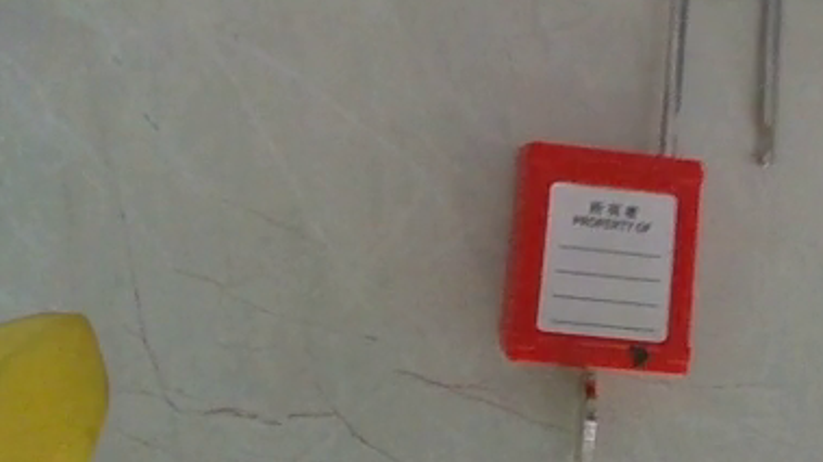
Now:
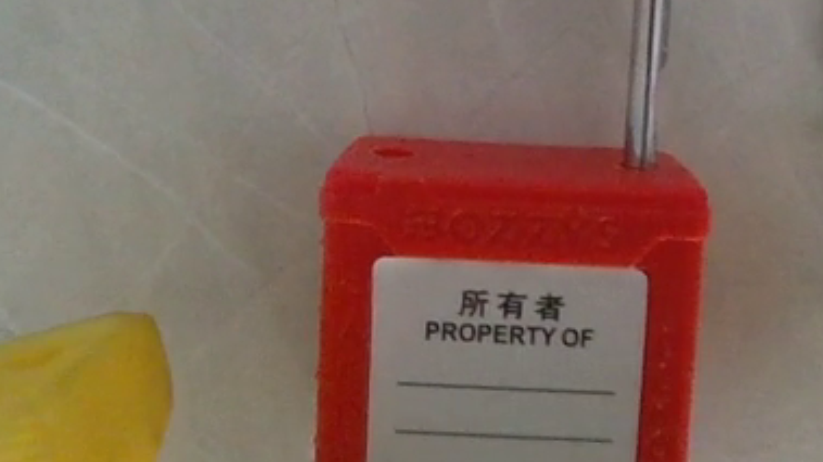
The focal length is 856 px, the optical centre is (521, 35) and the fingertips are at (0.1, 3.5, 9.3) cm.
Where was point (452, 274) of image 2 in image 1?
[586, 193]
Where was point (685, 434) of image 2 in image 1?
[692, 281]
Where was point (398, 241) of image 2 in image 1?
[562, 175]
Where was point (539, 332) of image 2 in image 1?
[625, 224]
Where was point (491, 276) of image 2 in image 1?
[604, 195]
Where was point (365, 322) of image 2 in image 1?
[545, 214]
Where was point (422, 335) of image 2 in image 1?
[571, 222]
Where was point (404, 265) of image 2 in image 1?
[564, 187]
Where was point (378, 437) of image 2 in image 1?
[547, 273]
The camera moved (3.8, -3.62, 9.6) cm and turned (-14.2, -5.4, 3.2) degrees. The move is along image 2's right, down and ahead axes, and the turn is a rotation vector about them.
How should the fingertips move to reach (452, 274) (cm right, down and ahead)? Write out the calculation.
Same point in image 1: (586, 193)
Lens distortion: small
Corrected for the turn = (586, 193) rotated by (14.2, 5.4, -3.2) degrees = (670, -27)
Disparity in y = -27 - 274 = -301 px
Pixels from centre = -27 - 35 = -62 px
Depth = (focal length * move down - pixels from centre * move ahead) / disparity = (856 * (-3.62) - (-62) * 9.6) / (-301) = (-3098.72 - (-595.2)) / (-301) = -2503.52 / (-301) = 8.3 cm
Right of the camera = (x - centre x) * depth / focal length = (452 - 521) * 8.3 / 856 = -0.7 cm
Down from the camera = (y - centre y) * depth / focal length = (274 - 35) * 8.3 / 856 = 2.3 cm
From the fingertips = (right, down, depth) - fingertips = (-0.7, 2.3, 8.3) - (0.1, 3.5, 9.3) = (-0.8, -1.2, -1.0) cm
Is that point where the fingertips would close? maybe
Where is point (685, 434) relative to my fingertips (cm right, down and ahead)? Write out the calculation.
Same point in image 1: (692, 281)
Lens distortion: small
Corrected for the turn = (692, 281) rotated by (14.2, 5.4, -3.2) degrees = (777, 54)
Disparity in y = 54 - 434 = -380 px
Pixels from centre = 54 - 35 = 19 px
Depth = (focal length * move down - pixels from centre * move ahead) / disparity = (856 * (-3.62) - 19 * 9.6) / (-380) = (-3098.72 - 182.4) / (-380) = -3281.12 / (-380) = 8.6 cm
Right of the camera = (x - centre x) * depth / focal length = (685 - 521) * 8.6 / 856 = 1.6 cm
Down from the camera = (y - centre y) * depth / focal length = (434 - 35) * 8.6 / 856 = 4.0 cm
From the fingertips = (right, down, depth) - fingertips = (1.6, 4.0, 8.6) - (0.1, 3.5, 9.3) = (1.5, 0.5, -0.7) cm
Is that point where the fingertips would close? yes
